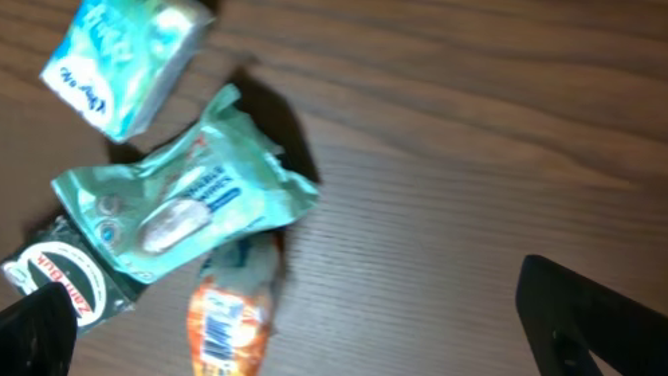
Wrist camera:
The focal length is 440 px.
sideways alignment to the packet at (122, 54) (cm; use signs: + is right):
-6.8
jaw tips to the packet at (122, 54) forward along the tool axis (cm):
11.2
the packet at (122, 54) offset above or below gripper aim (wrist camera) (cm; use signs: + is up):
+3.1
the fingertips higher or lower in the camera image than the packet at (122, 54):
lower
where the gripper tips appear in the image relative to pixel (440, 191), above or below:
below
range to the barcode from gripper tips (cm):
10.5
